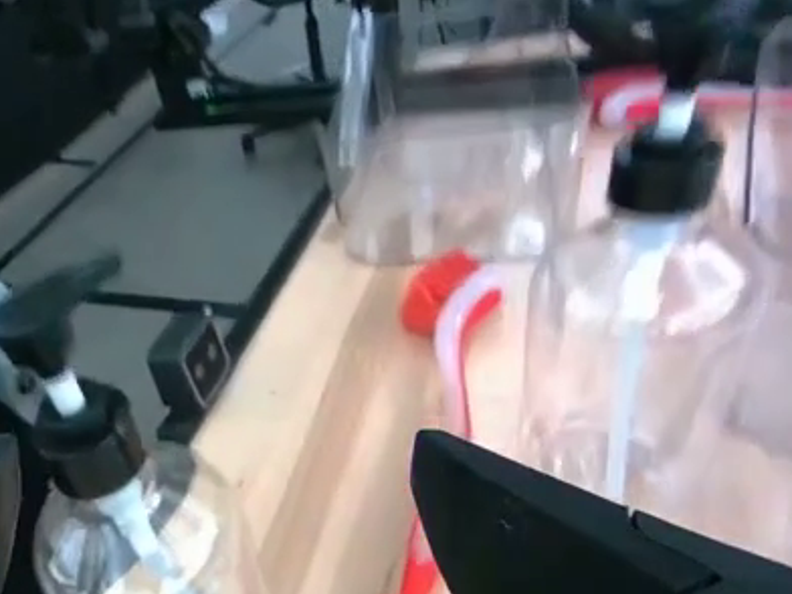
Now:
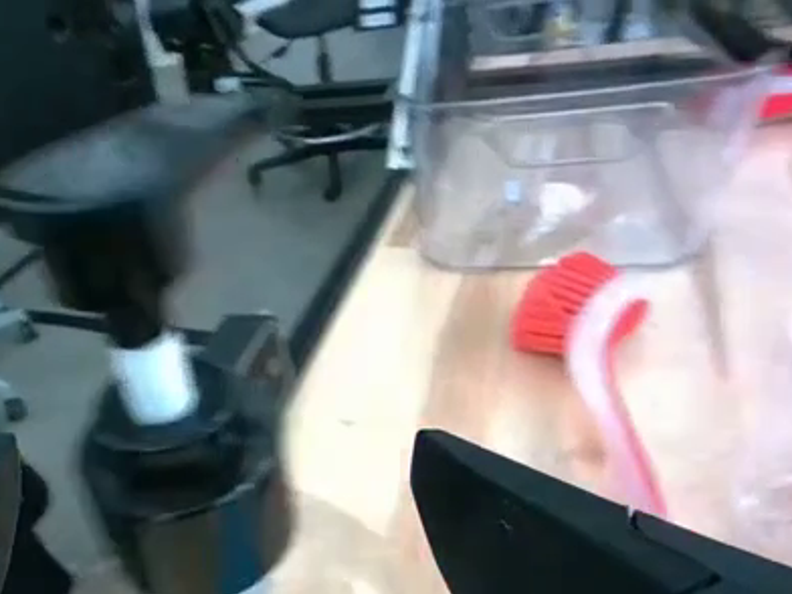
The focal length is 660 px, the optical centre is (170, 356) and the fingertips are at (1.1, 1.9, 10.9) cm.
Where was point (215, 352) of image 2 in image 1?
[163, 345]
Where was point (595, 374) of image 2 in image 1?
[449, 350]
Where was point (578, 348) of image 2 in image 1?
[441, 330]
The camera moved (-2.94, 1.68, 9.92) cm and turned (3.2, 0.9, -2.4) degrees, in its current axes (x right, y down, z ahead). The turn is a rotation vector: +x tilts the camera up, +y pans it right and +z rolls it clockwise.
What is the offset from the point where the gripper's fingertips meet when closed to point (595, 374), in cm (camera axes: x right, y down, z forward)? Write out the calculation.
Same point in image 1: (449, 350)
Lens distortion: small
With the camera's turn undone = (449, 350) rotated by (-3.2, -0.9, 2.4) degrees = (437, 398)
Shift in x = 437 - 595 = -158 px
Pixels from centre = 437 - 170 = 267 px
Depth = (focal length × move right - pixels from centre × move ahead) / shift = (660 × (-2.94) - 267 × 9.92) / (-158) = (-1940.4 - 2648.64) / (-158) = -4589.04 / (-158) = 29.0 cm
Right of the camera ≈ 18.9 cm
Down from the camera ≈ 0.8 cm
From the fingertips = (right, down, depth) - fingertips = (18.9, 0.8, 29.0) - (1.1, 1.9, 10.9) = (17.8, -1.1, 18.1) cm
Between the fingers? no
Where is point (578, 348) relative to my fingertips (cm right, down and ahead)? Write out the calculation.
Same point in image 1: (441, 330)
Lens distortion: small
With the camera's turn undone = (441, 330) rotated by (-3.2, -0.9, 2.4) degrees = (429, 378)
Shift in x = 429 - 578 = -149 px
Pixels from centre = 429 - 170 = 259 px
Depth = (focal length × move right - pixels from centre × move ahead) / shift = (660 × (-2.94) - 259 × 9.92) / (-149) = (-1940.4 - 2569.28) / (-149) = -4509.68 / (-149) = 30.3 cm
Right of the camera ≈ 19.0 cm
Down from the camera ≈ -0.4 cm
From the fingertips = (right, down, depth) - fingertips = (19.0, -0.4, 30.3) - (1.1, 1.9, 10.9) = (17.9, -2.3, 19.4) cm
Between the fingers? no
